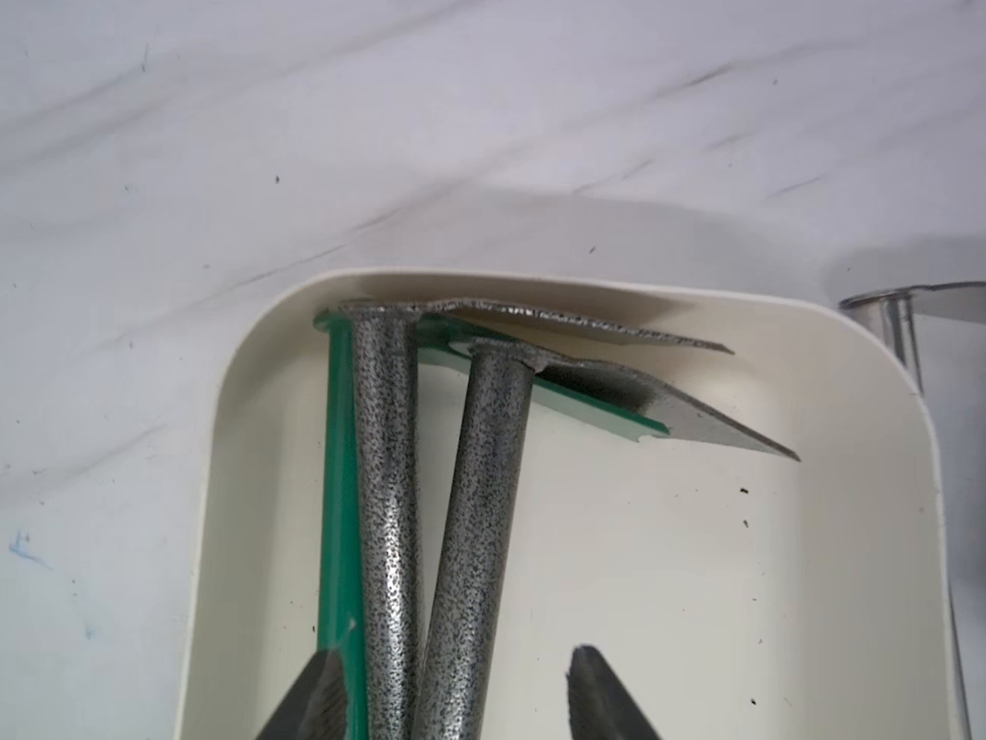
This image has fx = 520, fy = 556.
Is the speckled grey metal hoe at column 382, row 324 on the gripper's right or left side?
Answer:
The speckled grey metal hoe at column 382, row 324? left.
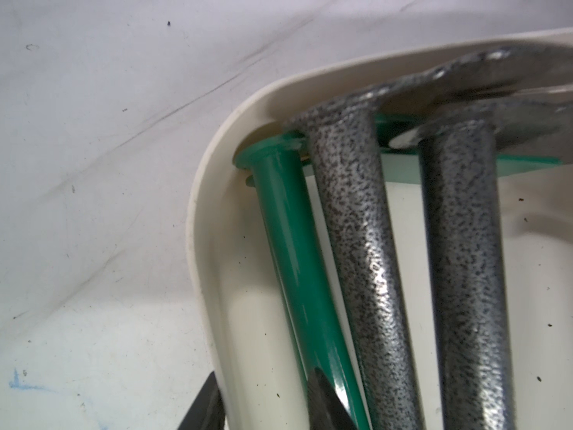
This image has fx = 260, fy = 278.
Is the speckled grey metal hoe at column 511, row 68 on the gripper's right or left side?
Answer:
The speckled grey metal hoe at column 511, row 68? right.
